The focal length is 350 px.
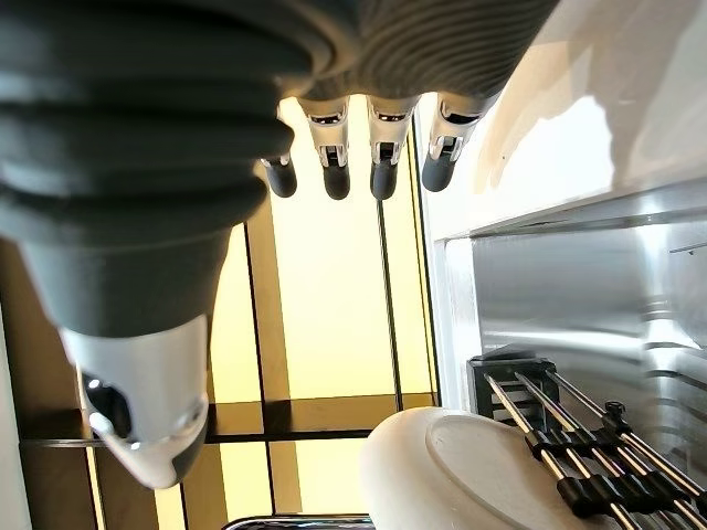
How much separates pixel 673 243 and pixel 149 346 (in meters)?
0.512

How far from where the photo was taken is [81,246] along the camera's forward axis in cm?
5.2

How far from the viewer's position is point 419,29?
0.068 meters

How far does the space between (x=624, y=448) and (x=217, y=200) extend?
28.0 cm

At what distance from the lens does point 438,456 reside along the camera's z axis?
195 mm

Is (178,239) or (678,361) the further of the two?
(678,361)

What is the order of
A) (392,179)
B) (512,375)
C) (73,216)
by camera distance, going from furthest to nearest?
(512,375), (392,179), (73,216)

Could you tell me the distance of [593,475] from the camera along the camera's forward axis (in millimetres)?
193

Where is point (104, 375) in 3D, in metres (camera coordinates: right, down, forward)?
(-0.043, 0.017, 0.064)

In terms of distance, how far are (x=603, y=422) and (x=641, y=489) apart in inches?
3.47

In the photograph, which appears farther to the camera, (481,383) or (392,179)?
(481,383)

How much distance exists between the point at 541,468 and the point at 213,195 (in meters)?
0.250

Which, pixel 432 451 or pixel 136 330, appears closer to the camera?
pixel 136 330

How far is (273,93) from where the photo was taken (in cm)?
6.0

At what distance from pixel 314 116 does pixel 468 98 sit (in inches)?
2.15

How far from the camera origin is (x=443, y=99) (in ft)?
0.320

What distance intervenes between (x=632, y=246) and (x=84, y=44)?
1.810 ft

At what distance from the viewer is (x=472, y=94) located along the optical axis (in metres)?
0.091

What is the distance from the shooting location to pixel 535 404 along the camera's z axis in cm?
34.2

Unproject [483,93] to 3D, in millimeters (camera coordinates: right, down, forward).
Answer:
(38, -49, 91)

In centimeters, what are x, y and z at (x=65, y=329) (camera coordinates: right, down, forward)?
(-4.8, 0.8, 6.2)

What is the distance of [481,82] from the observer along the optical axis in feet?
0.280

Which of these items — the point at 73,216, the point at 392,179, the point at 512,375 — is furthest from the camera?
the point at 512,375
